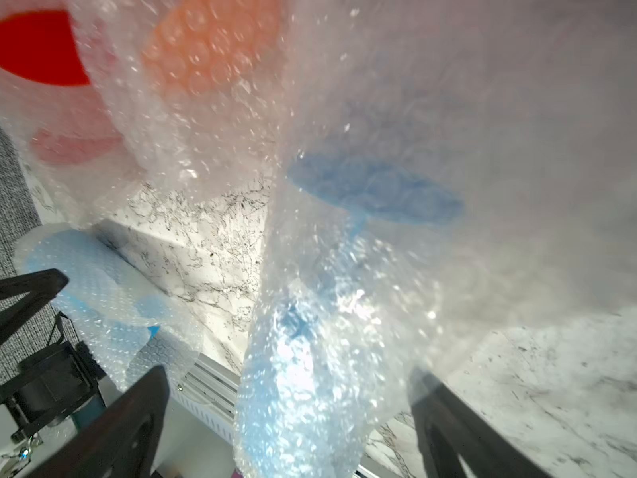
Operator: Figure out the depth difference between point (119, 300) and the closer point (182, 154)
Give it in centimetres. No need to be exact.
Robot: 14 centimetres.
Operator: I'd like the distance from the camera to point (480, 388). Give it in centimetres. No need to be exact.
Robot: 18 centimetres.
Operator: Depth order question: does point (100, 39) come after point (516, 413) going away from the camera?
Robot: No.
Operator: I need the depth offset of point (96, 340) relative to point (566, 43), please. Give it in centimetres. No need to be exact.
Robot: 15 centimetres.
